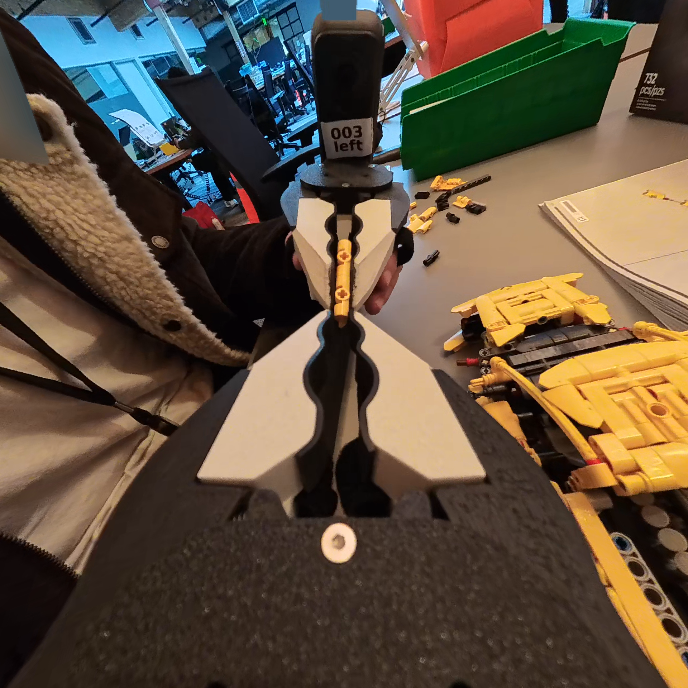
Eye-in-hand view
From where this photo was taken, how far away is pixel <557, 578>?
Its depth is about 1.9 in.
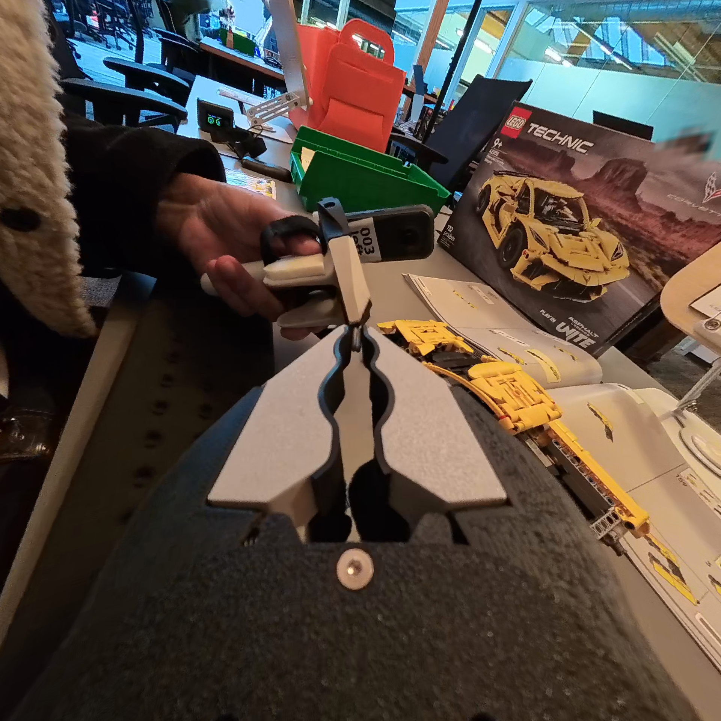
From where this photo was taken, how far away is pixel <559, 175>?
Its depth is about 18.7 in.
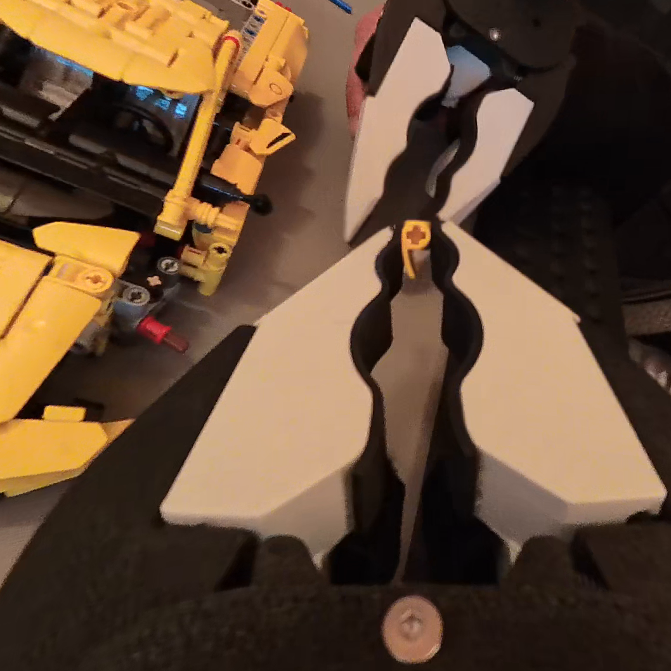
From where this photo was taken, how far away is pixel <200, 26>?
Its depth is about 7.3 in.
